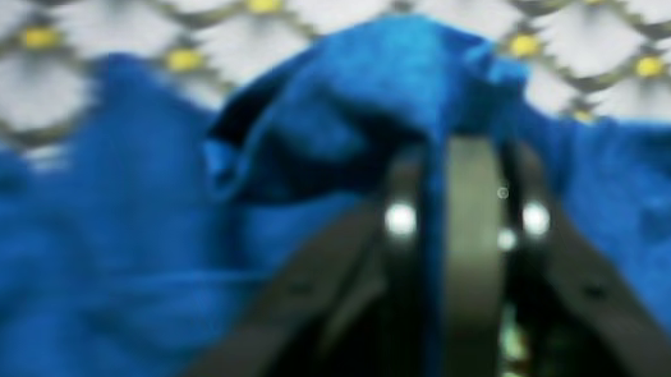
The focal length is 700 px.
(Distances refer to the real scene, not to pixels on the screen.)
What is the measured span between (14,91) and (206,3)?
0.057 m

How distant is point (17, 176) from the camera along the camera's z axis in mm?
200

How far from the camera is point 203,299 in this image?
0.611 feet

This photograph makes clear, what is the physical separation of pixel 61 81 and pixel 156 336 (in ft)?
0.245

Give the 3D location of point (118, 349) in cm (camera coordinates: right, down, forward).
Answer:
(-5.5, 4.2, 18.9)

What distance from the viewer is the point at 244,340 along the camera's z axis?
0.078 meters

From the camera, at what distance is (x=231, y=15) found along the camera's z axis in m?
0.202

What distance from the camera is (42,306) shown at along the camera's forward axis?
0.191 meters

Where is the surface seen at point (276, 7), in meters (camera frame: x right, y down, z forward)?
(-0.015, -0.050, 0.201)

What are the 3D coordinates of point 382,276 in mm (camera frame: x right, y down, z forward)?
(7, 12, 93)

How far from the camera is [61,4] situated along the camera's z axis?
20.7 cm

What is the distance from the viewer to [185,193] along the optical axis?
19.3 centimetres

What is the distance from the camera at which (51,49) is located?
8.10 inches

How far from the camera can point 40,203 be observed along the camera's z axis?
19.8 centimetres

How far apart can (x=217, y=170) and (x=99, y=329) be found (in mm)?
52
